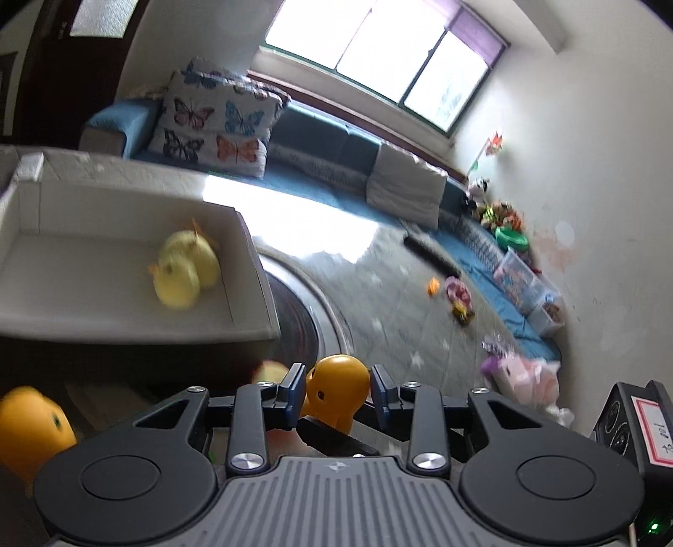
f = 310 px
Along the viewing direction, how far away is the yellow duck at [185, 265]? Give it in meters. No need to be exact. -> 0.26
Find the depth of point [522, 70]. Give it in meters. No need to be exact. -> 1.94
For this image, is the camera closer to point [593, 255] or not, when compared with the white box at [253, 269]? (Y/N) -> N
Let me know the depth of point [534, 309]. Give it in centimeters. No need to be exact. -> 168
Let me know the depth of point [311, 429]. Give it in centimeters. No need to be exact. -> 15
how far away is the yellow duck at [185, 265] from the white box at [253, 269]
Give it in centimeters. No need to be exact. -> 6
